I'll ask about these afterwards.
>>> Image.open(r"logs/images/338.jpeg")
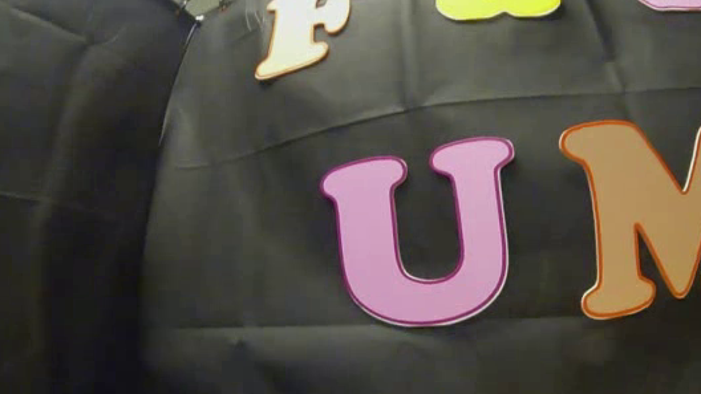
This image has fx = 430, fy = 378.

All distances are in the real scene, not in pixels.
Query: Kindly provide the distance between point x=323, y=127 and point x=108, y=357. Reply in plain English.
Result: Taking depth into account, point x=323, y=127 and point x=108, y=357 are 61.8 cm apart.
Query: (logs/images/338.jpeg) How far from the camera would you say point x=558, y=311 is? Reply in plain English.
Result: Relative to the camera, point x=558, y=311 sits at a depth of 49.7 cm.
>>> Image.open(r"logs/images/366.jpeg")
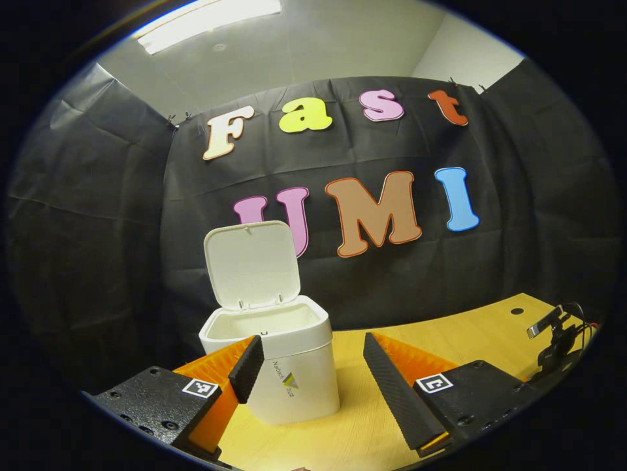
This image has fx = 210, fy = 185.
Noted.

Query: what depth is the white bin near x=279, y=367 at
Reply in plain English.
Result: In camera coordinates, the white bin near x=279, y=367 has a depth of 24.0 cm.
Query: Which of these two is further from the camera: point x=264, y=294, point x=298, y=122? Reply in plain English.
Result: Of point x=264, y=294 and point x=298, y=122, the more remote from the camera is point x=298, y=122.
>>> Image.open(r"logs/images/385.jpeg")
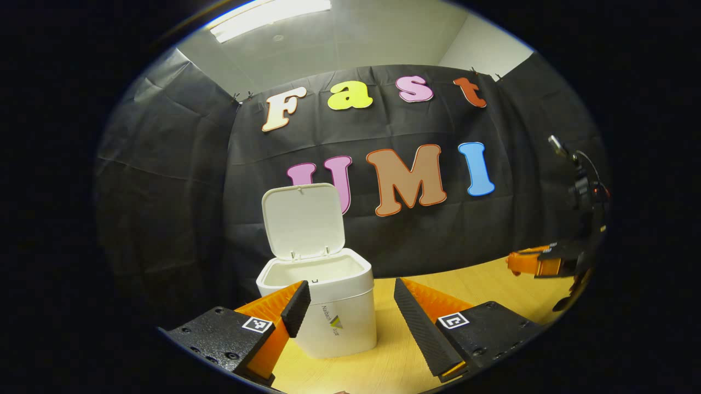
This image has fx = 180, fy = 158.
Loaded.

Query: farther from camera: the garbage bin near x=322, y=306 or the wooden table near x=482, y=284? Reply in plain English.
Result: Of the garbage bin near x=322, y=306 and the wooden table near x=482, y=284, the one farther from the camera is the wooden table.
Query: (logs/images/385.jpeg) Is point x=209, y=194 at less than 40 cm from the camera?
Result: nope
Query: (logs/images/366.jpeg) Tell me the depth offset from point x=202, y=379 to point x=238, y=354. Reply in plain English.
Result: The range offset of point x=238, y=354 beyond point x=202, y=379 is 3.9 cm.
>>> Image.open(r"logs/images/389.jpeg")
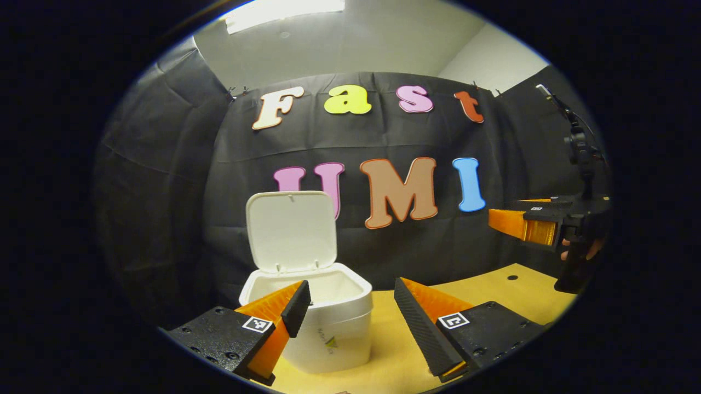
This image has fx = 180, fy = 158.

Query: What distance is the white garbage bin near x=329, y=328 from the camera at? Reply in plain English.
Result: Along the camera's viewing axis, the white garbage bin near x=329, y=328 is 20.4 cm out.
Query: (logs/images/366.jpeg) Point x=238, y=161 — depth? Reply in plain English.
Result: By my estimate, point x=238, y=161 is 78.9 cm from the camera.
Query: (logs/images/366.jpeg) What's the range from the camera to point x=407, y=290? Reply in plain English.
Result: From the lens, point x=407, y=290 is about 68.3 cm away.
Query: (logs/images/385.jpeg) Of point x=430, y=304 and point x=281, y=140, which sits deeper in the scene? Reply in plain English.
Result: Between point x=430, y=304 and point x=281, y=140, the more distant from the lens is point x=281, y=140.
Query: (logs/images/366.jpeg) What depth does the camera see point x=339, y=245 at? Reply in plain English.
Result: The distance between the camera and point x=339, y=245 comes out to 71.4 cm.
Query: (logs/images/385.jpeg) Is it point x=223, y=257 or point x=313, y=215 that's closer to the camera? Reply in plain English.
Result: Point x=223, y=257 and point x=313, y=215 differ in depth, and the closer of them is point x=313, y=215.
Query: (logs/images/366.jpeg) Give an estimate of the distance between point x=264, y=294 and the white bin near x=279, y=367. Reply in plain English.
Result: The distance from point x=264, y=294 to the white bin near x=279, y=367 is 20.9 cm.
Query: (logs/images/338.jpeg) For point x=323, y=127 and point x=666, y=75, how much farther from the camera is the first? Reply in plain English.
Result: Compared with point x=666, y=75, point x=323, y=127 is farther from the lens by 24.7 cm.
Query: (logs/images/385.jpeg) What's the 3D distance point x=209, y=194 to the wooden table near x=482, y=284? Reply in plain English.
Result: The Euclidean distance from point x=209, y=194 to the wooden table near x=482, y=284 measures 132.1 cm.
